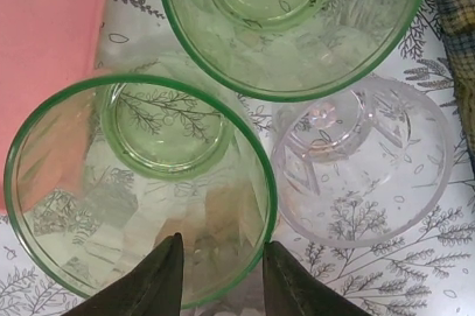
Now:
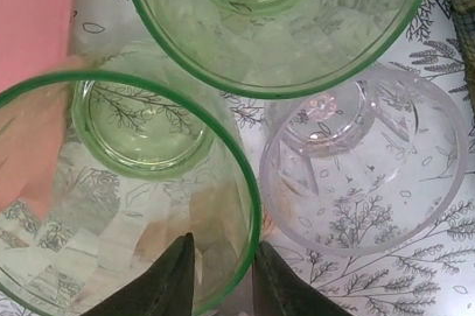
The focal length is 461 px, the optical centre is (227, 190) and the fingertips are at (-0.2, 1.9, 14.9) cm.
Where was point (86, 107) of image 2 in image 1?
[113, 111]
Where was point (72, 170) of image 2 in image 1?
[96, 169]
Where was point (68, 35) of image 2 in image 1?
[96, 44]
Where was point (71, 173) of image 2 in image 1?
[95, 171]
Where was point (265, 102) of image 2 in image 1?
[274, 107]
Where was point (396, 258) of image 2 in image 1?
[389, 261]
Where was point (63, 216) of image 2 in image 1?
[88, 210]
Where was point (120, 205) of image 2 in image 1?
[140, 202]
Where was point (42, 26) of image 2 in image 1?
[73, 35]
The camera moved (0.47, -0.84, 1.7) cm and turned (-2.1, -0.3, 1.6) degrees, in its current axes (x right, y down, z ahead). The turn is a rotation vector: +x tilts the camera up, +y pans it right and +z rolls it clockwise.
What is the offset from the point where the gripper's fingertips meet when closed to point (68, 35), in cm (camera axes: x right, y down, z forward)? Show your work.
Same point in image 1: (96, 44)
Lens distortion: small
Corrected for the turn = (96, 44) rotated by (2.1, 0.3, -1.6) degrees = (93, 29)
Disparity in x = 93 - 68 = 25 px
Pixels from centre = 93 - 227 = -134 px
Depth = (focal length * move right - pixels from centre * move ahead) / disparity = (461 * 0.47 - (-134) * 1.7) / 25 = (216.67 - (-227.8)) / 25 = 444.47 / 25 = 17.8 cm
Right of the camera = (x - centre x) * depth / focal length = (68 - 227) * 17.8 / 461 = -6.1 cm
Down from the camera = (y - centre y) * depth / focal length = (35 - 190) * 17.8 / 461 = -6.0 cm
From the fingertips = (right, down, depth) - fingertips = (-6.1, -6.0, 17.8) - (-0.2, 1.9, 14.9) = (-5.9, -7.9, 2.9) cm
Between the fingers? no
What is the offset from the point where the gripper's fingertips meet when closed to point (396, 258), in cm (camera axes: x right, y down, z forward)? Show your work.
Same point in image 1: (389, 261)
Lens distortion: small
Corrected for the turn = (389, 261) rotated by (2.1, 0.3, -1.6) degrees = (393, 239)
Disparity in y = 239 - 258 = -19 px
Pixels from centre = 239 - 190 = 49 px
Depth = (focal length * move down - pixels from centre * move ahead) / disparity = (461 * (-0.84) - 49 * 1.7) / (-19) = (-387.24 - 83.3) / (-19) = -470.54 / (-19) = 24.8 cm
Right of the camera = (x - centre x) * depth / focal length = (396 - 227) * 24.8 / 461 = 9.1 cm
Down from the camera = (y - centre y) * depth / focal length = (258 - 190) * 24.8 / 461 = 3.7 cm
From the fingertips = (right, down, depth) - fingertips = (9.1, 3.7, 24.8) - (-0.2, 1.9, 14.9) = (9.3, 1.8, 9.9) cm
Between the fingers? no
